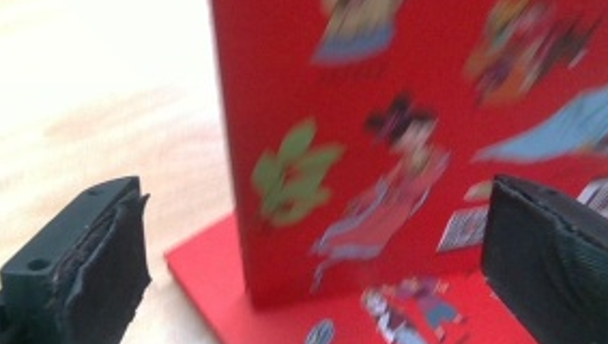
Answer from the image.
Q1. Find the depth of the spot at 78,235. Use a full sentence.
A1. The spot at 78,235 appears at a camera distance of 0.07 m.

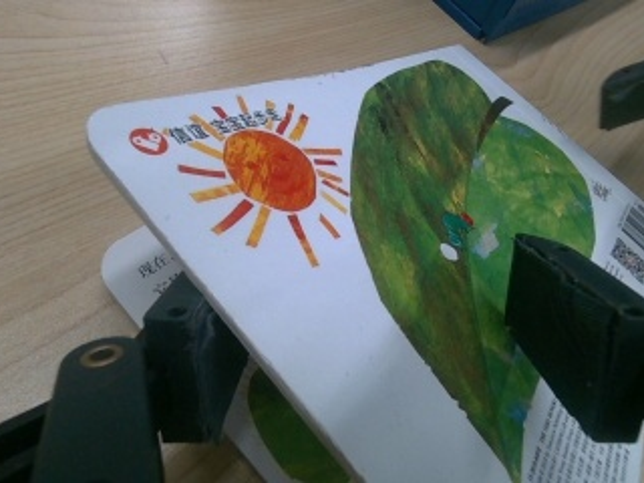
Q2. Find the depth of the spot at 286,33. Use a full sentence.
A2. The spot at 286,33 appears at a camera distance of 0.20 m.

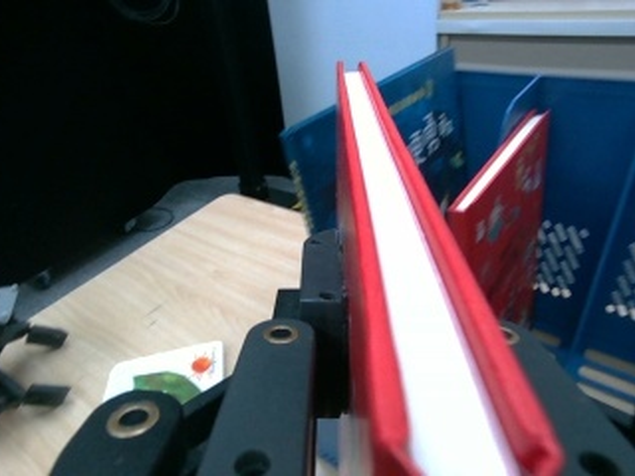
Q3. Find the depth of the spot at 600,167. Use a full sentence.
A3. The spot at 600,167 appears at a camera distance of 0.35 m.

